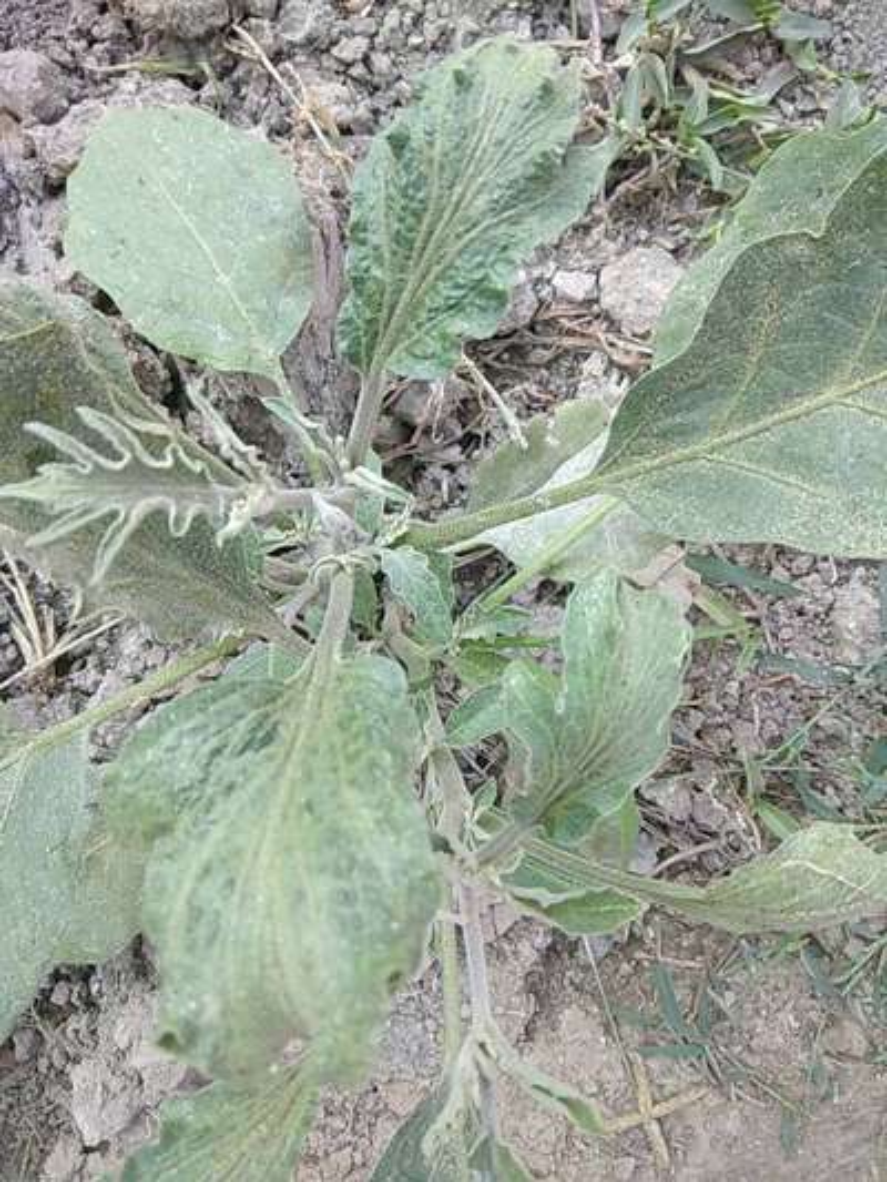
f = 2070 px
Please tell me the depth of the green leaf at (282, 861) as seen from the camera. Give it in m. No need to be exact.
0.47 m

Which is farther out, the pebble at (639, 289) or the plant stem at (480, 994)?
The pebble

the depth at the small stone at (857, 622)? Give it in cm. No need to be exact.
73 cm

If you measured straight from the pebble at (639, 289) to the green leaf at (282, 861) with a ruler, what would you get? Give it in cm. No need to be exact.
34 cm

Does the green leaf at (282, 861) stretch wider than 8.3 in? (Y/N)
N

